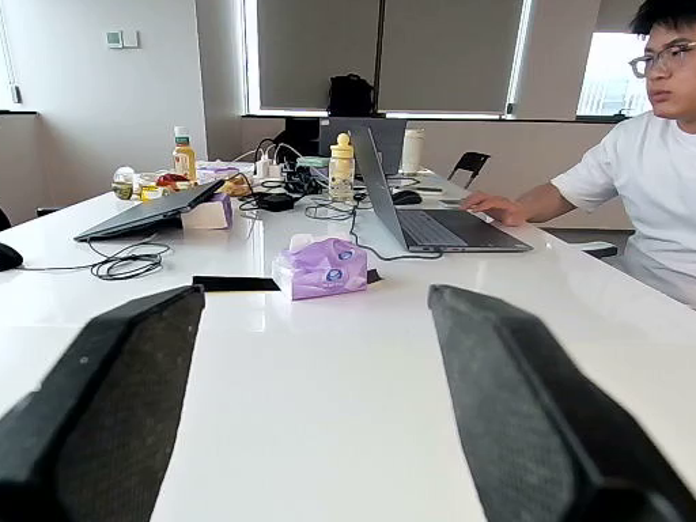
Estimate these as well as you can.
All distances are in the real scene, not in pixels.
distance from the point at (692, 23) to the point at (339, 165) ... 751 mm
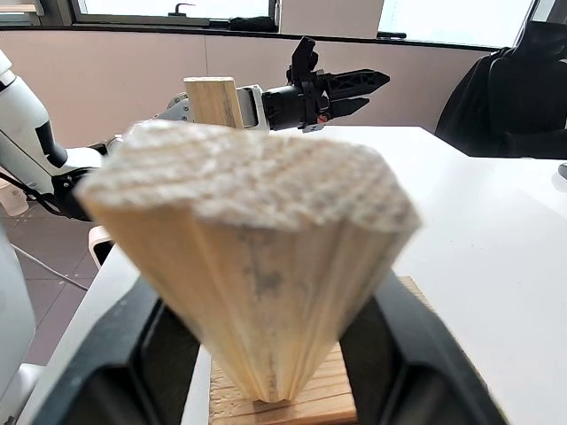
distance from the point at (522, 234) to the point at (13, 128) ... 712 mm
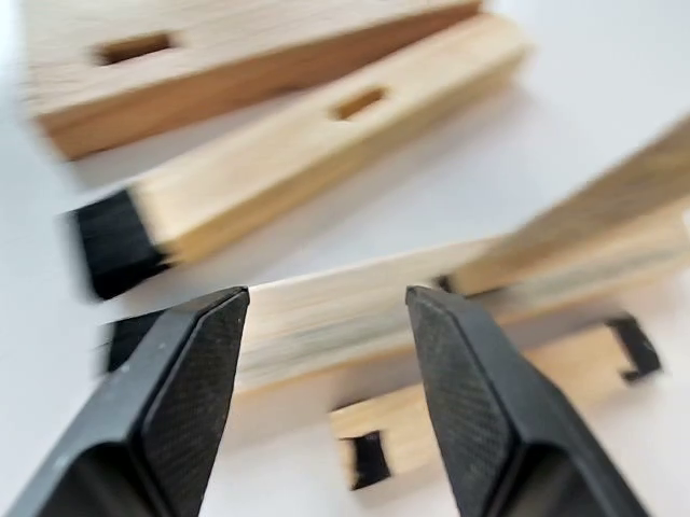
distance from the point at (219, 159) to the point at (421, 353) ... 108 mm
